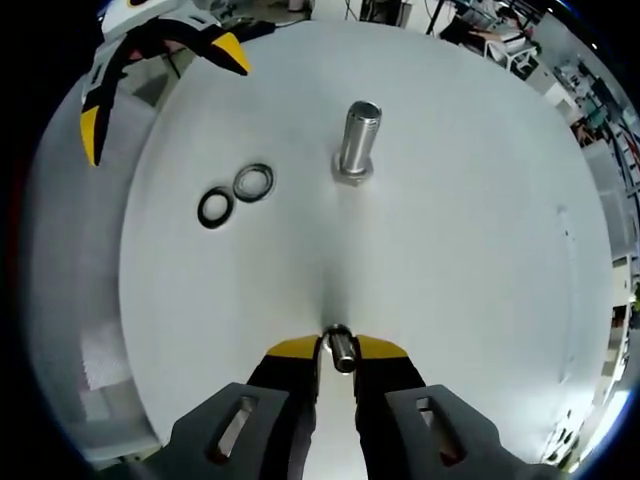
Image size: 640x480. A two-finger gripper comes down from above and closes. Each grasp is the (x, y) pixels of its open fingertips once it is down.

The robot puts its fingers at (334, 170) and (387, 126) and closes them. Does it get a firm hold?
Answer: Yes

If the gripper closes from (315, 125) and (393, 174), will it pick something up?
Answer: Yes

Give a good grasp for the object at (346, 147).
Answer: [[322, 157], [391, 133]]

